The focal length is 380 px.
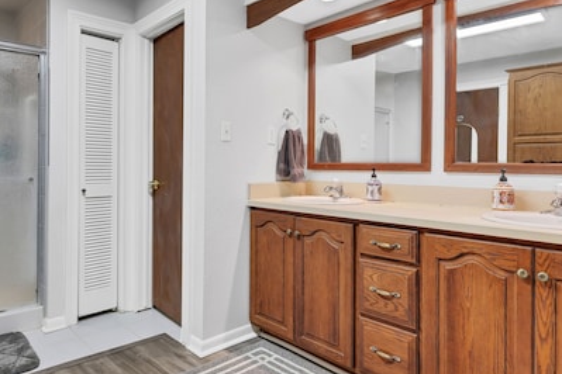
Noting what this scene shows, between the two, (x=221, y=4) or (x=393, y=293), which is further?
(x=221, y=4)

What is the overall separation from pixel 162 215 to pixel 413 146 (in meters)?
1.70

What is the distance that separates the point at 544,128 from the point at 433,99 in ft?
1.65

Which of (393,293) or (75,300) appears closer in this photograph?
(393,293)

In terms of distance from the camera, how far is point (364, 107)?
2.58 metres

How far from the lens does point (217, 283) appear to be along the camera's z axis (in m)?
2.26

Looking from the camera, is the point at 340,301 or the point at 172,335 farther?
the point at 172,335

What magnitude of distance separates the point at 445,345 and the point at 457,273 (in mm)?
298

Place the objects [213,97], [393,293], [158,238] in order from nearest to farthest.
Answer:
1. [393,293]
2. [213,97]
3. [158,238]

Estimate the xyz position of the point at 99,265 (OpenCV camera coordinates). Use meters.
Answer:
(-1.31, 0.56, 2.59)

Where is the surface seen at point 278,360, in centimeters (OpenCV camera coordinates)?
(-4, 96, 219)

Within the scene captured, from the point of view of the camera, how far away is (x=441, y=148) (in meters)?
2.24

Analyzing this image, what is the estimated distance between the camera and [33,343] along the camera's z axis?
2127mm

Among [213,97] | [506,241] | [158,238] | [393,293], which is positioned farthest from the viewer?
[158,238]

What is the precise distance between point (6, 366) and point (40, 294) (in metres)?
0.60

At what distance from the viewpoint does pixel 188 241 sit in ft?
7.42

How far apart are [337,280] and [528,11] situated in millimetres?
1552

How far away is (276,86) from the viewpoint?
2.56 meters

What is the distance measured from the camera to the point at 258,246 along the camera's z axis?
2394 millimetres

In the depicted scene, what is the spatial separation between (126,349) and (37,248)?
917 mm

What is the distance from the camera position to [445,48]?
2181 mm

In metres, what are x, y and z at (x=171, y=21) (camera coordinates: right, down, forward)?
(-0.74, -1.11, 2.42)

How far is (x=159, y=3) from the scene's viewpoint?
2.41 metres
